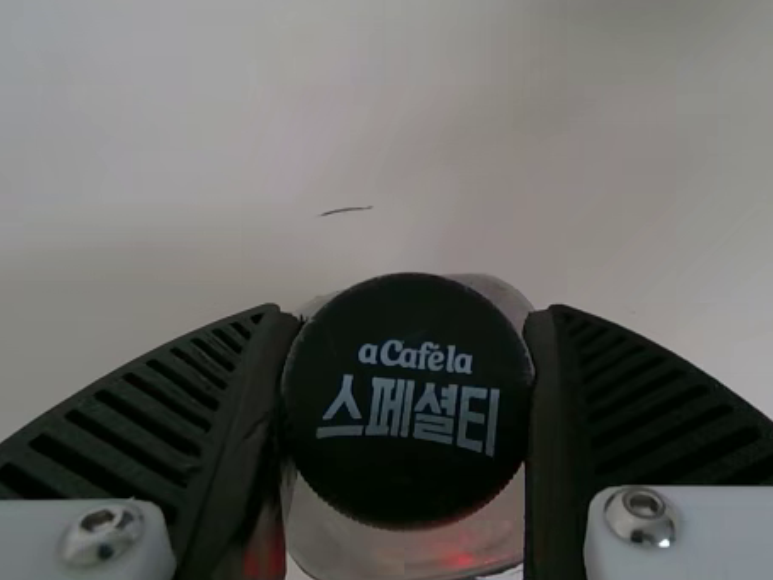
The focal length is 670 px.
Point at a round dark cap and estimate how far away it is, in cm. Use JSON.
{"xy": [408, 376], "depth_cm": 10.4}
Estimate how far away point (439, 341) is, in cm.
10.6
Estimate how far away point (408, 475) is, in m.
0.100
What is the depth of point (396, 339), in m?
0.106
